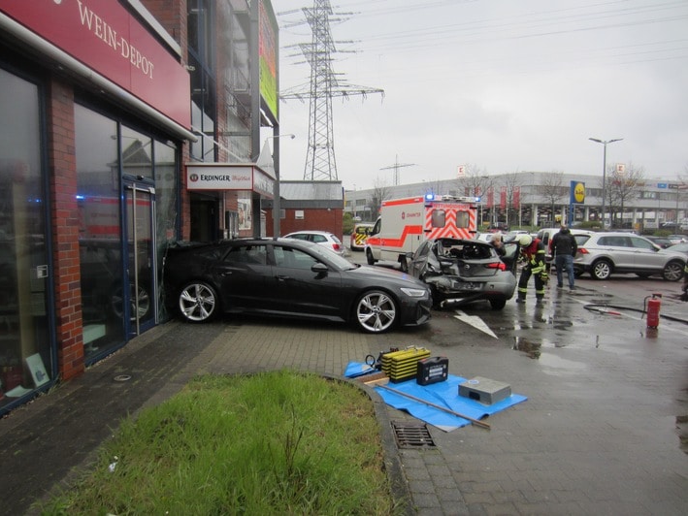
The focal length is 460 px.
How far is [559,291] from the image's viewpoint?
43.3 ft

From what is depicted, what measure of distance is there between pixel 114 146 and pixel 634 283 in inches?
651

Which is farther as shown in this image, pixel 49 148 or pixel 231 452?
pixel 49 148

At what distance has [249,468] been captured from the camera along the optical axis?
8.85ft

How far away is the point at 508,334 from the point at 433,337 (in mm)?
1366

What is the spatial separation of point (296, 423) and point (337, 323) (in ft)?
15.2

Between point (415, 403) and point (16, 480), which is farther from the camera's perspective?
point (415, 403)

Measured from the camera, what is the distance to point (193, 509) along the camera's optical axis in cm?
243

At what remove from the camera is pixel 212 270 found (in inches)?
303

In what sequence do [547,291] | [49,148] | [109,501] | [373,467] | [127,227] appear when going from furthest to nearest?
[547,291], [127,227], [49,148], [373,467], [109,501]

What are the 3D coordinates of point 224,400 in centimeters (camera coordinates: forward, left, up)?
(402, 103, -123)

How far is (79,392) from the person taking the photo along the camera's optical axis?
4.48 m

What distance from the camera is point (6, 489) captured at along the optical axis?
2.85m

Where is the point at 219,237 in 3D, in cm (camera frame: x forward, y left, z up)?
(1222, 327, 55)

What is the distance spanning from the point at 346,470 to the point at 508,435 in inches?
66.7

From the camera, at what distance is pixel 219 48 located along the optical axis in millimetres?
12294

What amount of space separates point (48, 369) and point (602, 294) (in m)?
13.2

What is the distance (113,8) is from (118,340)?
4022 millimetres

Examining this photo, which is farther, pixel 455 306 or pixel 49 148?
pixel 455 306

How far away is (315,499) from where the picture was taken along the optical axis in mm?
2590

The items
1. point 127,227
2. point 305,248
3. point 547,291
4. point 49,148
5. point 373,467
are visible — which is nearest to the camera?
point 373,467

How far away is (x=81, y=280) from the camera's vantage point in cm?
519

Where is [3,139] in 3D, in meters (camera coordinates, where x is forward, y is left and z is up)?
(3.92, 2.88, 1.00)
